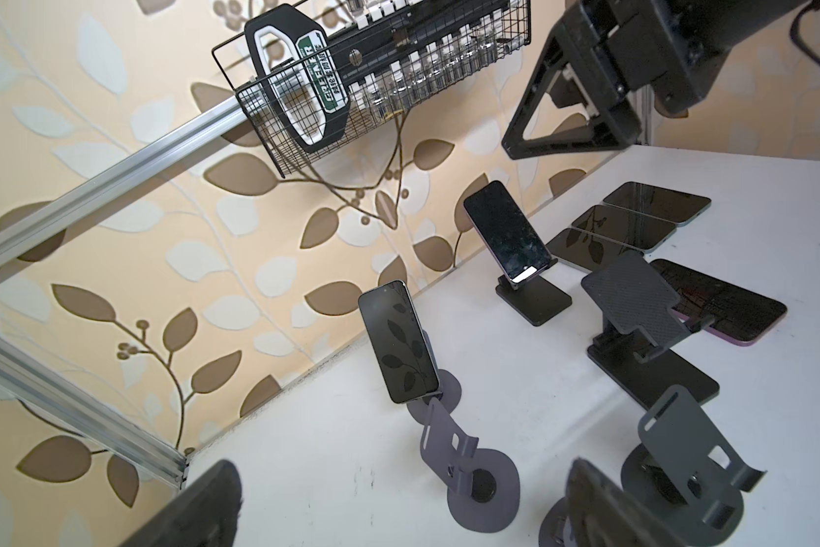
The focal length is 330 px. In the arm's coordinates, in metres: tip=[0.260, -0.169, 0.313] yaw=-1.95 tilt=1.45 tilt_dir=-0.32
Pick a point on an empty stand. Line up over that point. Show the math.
Empty stand: pixel (443, 440)
Where the gripper would land: below the picture
Gap right in the picture ≈ -0.042 m
Gap up in the picture ≈ 0.145 m
Picture right, in the arm's axes = (cos(yaw), sin(yaw)) = (cos(-1.95), sin(-1.95)) = (-0.370, -0.929)
Picture up, in the arm's axes = (-sin(yaw), cos(yaw)) = (0.929, -0.370)
Move = gap right × picture right + gap up × picture up = -0.042 × (-0.370, -0.929) + 0.145 × (0.929, -0.370) = (0.150, -0.015) m
Goal = tip + move = (0.260, -0.169) + (0.150, -0.015) = (0.410, -0.184) m
Length of the move = √(0.150² + (-0.015)²) = 0.151 m
Lined up to begin with (within 0.02 m)? 0.151 ≥ 0.02, so no
